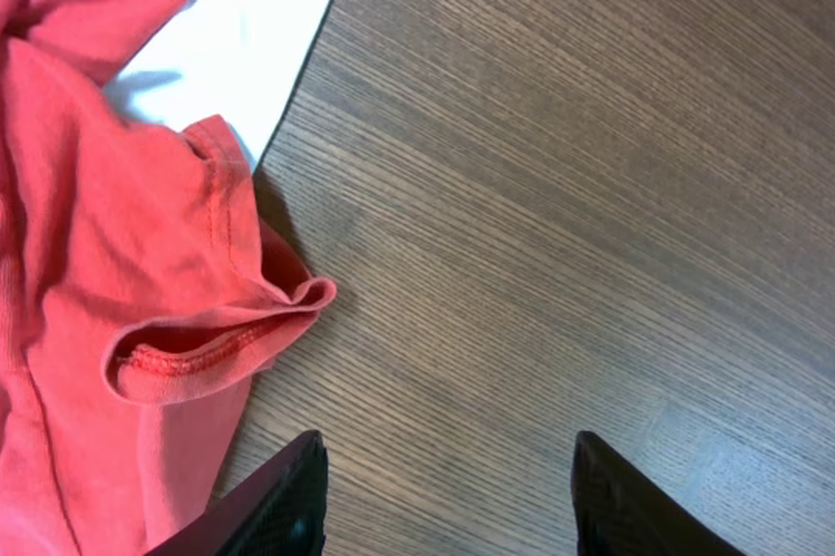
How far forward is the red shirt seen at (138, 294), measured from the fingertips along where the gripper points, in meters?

roughly 0.088 m

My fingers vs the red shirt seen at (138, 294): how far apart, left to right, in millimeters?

113 mm to the left

